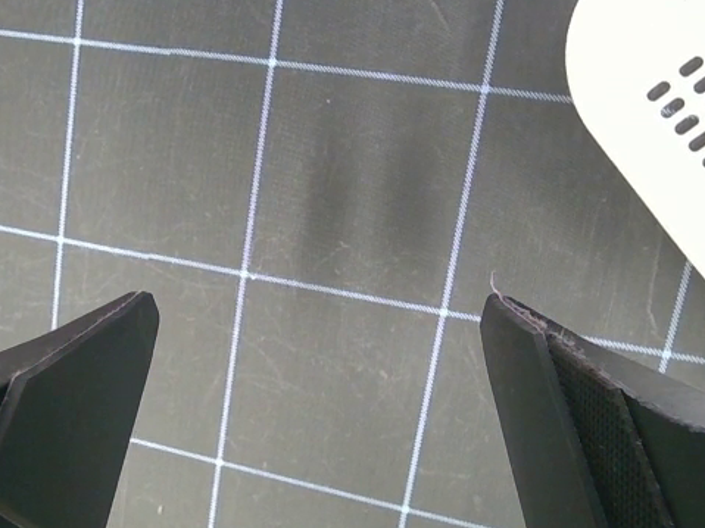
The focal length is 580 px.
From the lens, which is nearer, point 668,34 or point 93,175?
point 668,34

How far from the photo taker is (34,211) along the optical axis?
0.314m

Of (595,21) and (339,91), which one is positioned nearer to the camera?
(595,21)

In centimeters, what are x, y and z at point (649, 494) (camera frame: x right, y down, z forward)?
(3.8, 3.0, 7.7)

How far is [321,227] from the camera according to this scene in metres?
0.291

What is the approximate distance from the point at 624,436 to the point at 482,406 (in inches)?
8.54

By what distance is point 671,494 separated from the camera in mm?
72

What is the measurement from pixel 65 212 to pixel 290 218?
5.09 inches

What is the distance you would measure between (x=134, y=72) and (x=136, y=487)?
0.767 ft

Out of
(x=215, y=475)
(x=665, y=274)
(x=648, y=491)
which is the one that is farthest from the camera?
(x=215, y=475)

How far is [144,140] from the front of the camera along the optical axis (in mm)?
298

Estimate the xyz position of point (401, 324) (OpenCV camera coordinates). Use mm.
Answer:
(24, 30, 293)

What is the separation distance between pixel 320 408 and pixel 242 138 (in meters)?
0.146

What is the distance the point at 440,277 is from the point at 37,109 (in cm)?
23.5

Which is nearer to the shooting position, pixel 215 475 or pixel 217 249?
pixel 217 249

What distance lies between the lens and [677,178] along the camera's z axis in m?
0.167

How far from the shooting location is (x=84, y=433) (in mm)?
106

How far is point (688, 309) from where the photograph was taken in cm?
27.1

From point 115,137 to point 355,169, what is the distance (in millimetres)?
131

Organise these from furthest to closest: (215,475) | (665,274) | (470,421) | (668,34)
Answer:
(215,475) → (470,421) → (665,274) → (668,34)

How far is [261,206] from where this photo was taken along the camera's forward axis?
0.294 m

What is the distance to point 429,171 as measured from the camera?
279 millimetres

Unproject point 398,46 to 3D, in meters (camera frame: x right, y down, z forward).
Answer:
(0.022, -0.104, 0.272)
